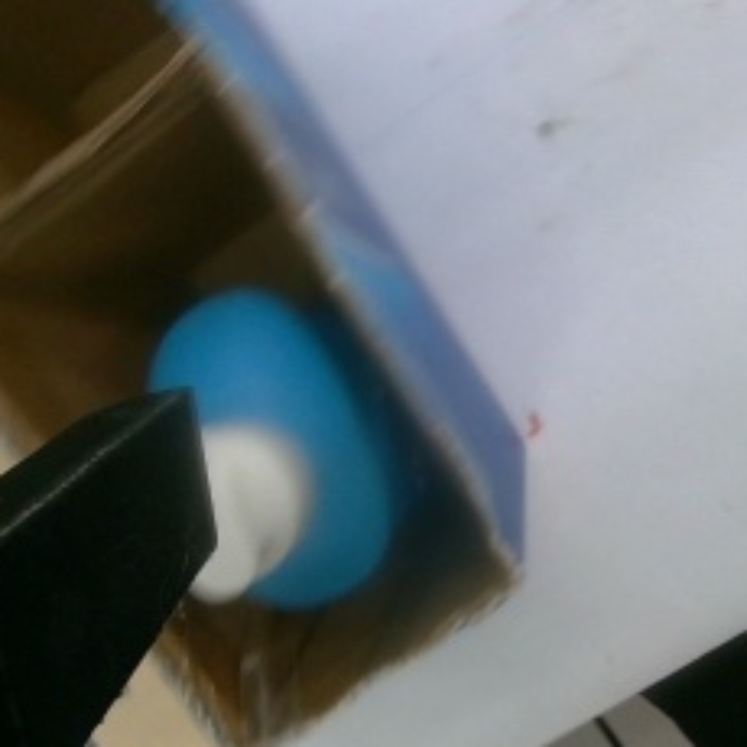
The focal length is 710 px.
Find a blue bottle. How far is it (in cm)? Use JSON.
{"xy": [310, 479], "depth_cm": 15.9}
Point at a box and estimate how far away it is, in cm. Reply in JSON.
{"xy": [76, 170], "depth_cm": 17.4}
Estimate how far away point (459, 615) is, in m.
0.183
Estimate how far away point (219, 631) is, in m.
0.207
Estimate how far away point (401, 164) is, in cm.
32.1
